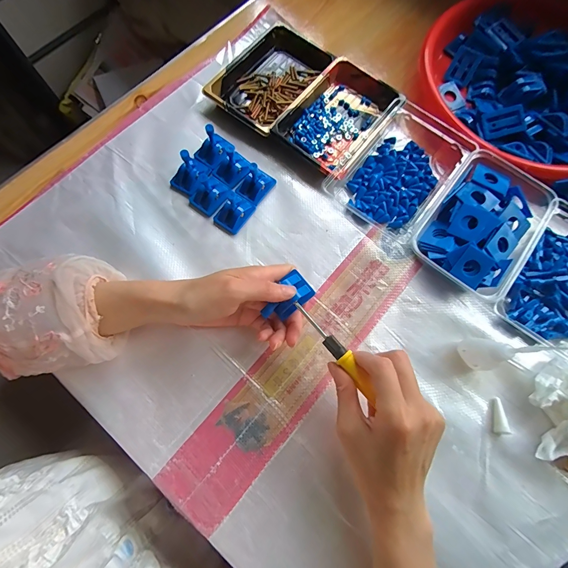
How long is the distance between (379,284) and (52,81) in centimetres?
120.7

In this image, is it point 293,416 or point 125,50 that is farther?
point 125,50

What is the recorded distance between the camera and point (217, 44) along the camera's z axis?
462mm

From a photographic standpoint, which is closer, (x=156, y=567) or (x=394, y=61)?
(x=156, y=567)

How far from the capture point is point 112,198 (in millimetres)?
387

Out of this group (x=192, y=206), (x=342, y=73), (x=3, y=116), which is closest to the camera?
(x=192, y=206)

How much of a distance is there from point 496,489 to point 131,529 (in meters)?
0.383

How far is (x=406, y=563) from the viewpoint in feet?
0.808

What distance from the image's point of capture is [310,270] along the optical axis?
37.4 cm

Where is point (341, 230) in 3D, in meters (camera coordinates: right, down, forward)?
(0.071, -0.065, 0.393)

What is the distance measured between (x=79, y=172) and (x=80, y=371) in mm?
244

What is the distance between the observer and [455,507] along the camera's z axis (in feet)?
1.011

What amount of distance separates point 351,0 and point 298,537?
72.5 cm

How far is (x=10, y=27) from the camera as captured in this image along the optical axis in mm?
865

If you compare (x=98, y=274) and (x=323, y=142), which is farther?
(x=323, y=142)

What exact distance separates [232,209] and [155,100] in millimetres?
208

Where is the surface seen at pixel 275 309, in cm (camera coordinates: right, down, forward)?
(-0.8, 2.5, 31.6)

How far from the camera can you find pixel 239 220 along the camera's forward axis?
38.0cm

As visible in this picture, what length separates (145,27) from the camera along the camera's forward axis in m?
1.007

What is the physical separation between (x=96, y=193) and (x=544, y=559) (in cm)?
60.1

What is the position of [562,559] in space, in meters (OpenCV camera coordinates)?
(0.260, 0.257, 0.300)

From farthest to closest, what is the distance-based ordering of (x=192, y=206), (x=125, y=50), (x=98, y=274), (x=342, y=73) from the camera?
(x=125, y=50) > (x=342, y=73) > (x=192, y=206) > (x=98, y=274)

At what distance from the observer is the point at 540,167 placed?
1.273ft
